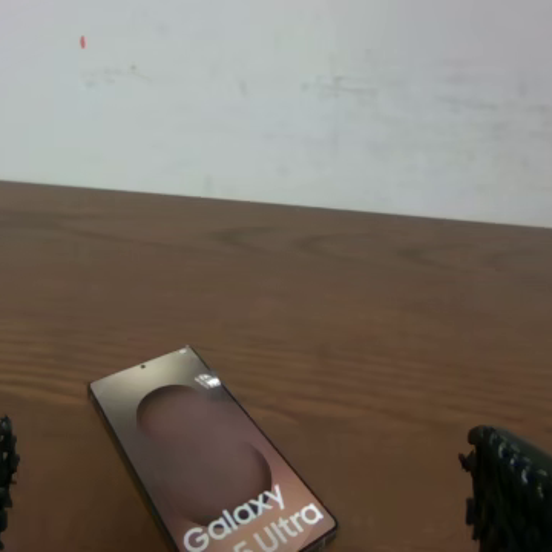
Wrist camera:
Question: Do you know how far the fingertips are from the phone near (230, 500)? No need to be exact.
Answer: 184 mm

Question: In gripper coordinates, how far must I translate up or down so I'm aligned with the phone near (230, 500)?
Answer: down by 147 mm

